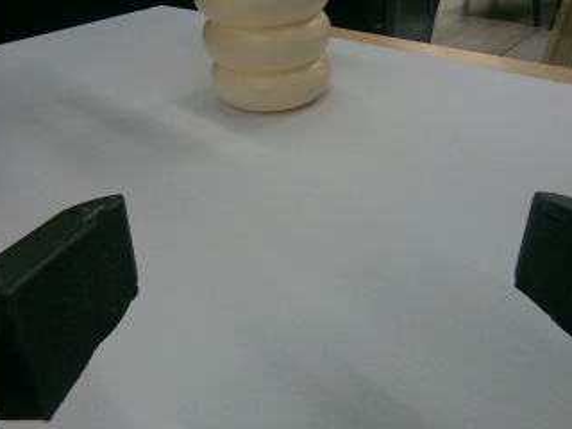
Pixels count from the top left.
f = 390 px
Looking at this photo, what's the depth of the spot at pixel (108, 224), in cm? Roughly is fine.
8 centimetres

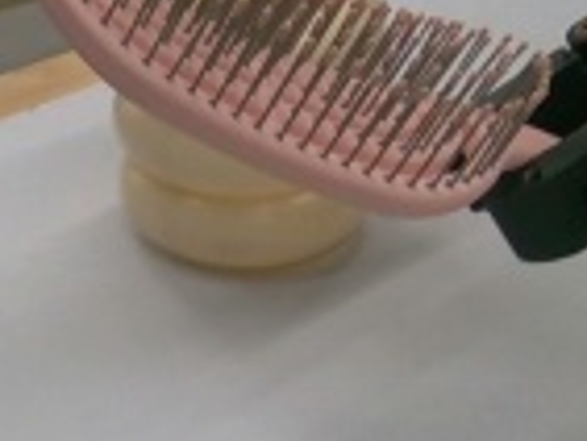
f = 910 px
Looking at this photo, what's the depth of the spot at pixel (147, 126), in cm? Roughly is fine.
33 centimetres

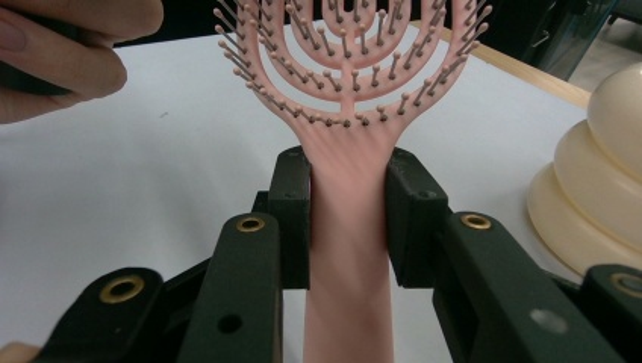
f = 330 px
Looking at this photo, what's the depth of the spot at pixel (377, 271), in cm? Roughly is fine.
10 centimetres

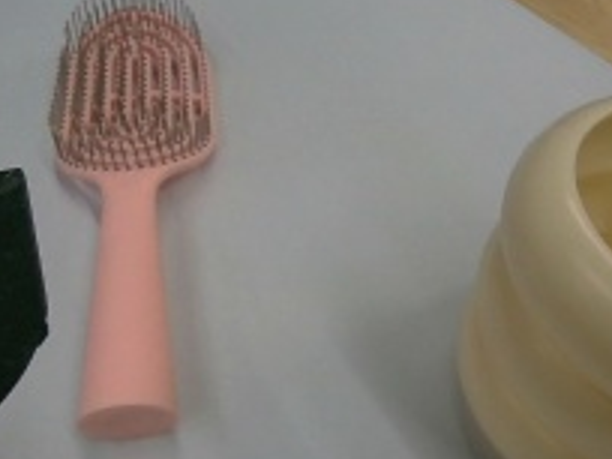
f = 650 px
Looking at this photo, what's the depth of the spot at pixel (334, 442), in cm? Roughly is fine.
22 centimetres

